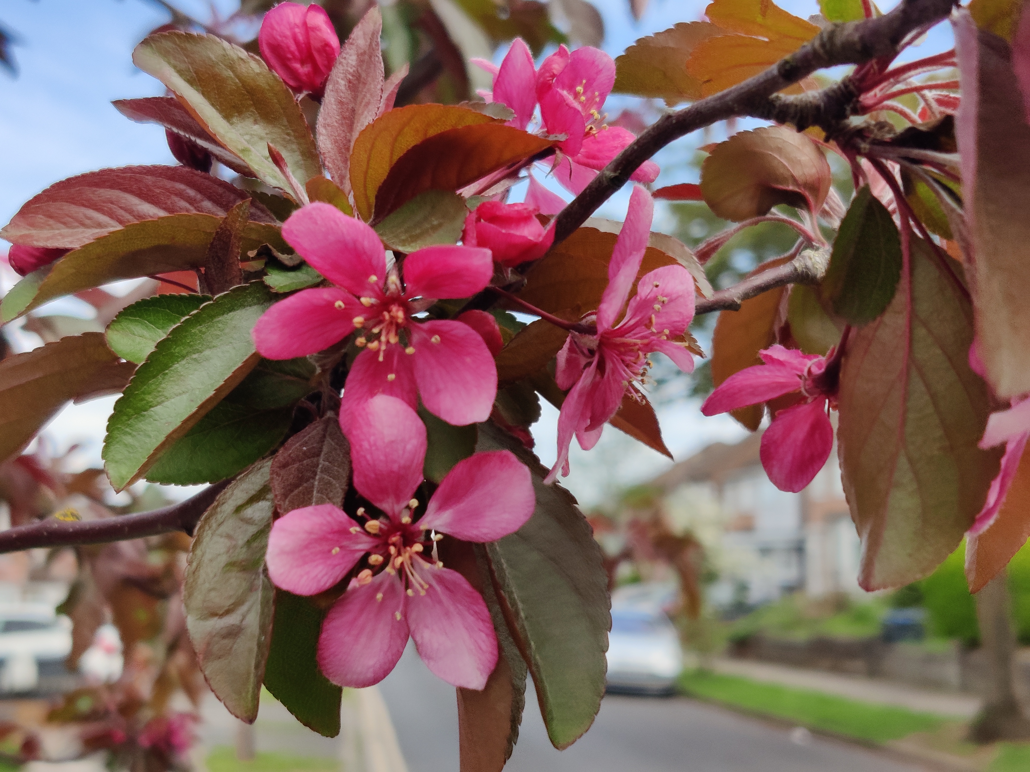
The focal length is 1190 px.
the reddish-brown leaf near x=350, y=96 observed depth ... 7.5 in
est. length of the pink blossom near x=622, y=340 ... 1.8 in
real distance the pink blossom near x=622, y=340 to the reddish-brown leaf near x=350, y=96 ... 2.3 in
